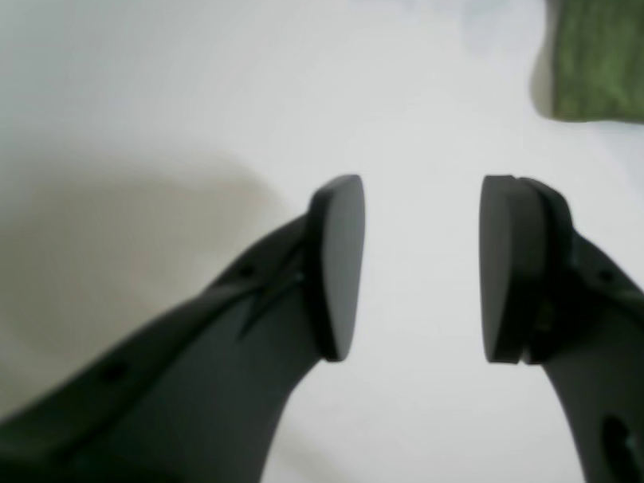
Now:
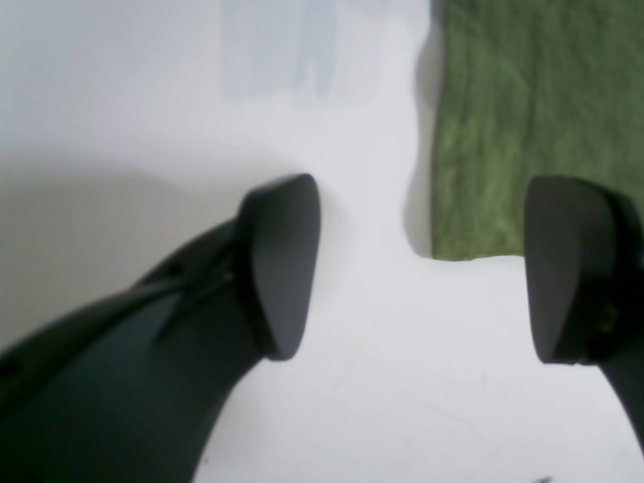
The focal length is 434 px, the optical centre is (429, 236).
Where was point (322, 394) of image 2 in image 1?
[456, 217]
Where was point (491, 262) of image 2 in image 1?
[602, 125]
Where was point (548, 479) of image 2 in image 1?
hidden
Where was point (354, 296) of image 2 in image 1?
[485, 144]
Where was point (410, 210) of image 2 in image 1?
[535, 79]
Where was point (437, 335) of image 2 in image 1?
[552, 181]
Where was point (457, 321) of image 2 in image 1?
[570, 171]
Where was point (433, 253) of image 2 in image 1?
[554, 113]
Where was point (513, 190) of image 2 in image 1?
[628, 65]
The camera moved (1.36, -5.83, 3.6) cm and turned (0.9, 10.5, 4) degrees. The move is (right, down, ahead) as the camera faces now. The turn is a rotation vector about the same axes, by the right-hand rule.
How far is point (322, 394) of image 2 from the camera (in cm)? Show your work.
Same point in image 1: (456, 217)
Lens distortion: small
Without the rotation = (456, 217) rotated by (-0.9, -10.5, -4) degrees = (375, 225)
Disparity in y = 225 - 394 = -169 px
Pixels from centre = 225 - 236 = -11 px
Depth = (focal length · move down - pixels from centre · move ahead) / disparity = (434 · (-5.83) - (-11) · 3.6) / (-169) = (-2530.22 - (-39.6)) / (-169) = -2490.62 / (-169) = 14.7 cm
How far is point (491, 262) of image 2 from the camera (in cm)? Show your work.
Same point in image 1: (602, 125)
Lens distortion: small
Without the rotation = (602, 125) rotated by (-0.9, -10.5, -4) degrees = (507, 129)
Disparity in y = 129 - 262 = -133 px
Pixels from centre = 129 - 236 = -107 px
Depth = (focal length · move down - pixels from centre · move ahead) / disparity = (434 · (-5.83) - (-107) · 3.6) / (-133) = (-2530.22 - (-385.2)) / (-133) = -2145.02 / (-133) = 16.1 cm
